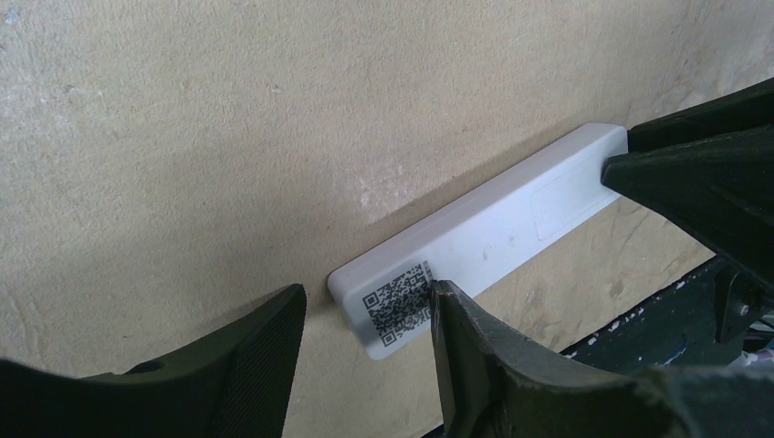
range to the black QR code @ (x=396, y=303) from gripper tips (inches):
0.4
